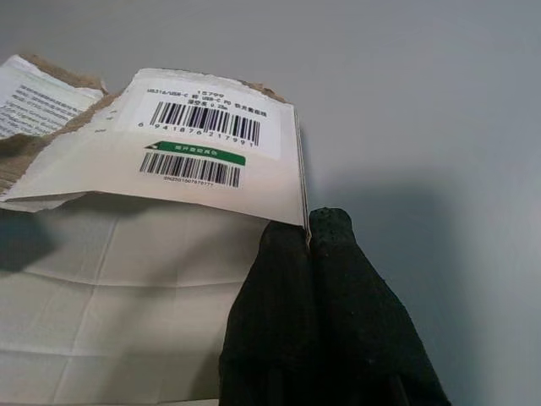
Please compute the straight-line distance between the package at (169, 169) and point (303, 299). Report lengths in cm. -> 5.1 centimetres
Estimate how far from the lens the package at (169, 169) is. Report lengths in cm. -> 9.0 centimetres
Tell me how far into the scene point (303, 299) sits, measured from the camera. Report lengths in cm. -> 6.1 centimetres
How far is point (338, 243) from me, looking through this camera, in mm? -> 74 millimetres
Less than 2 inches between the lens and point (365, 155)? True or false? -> False
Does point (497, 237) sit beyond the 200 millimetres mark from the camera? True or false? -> False
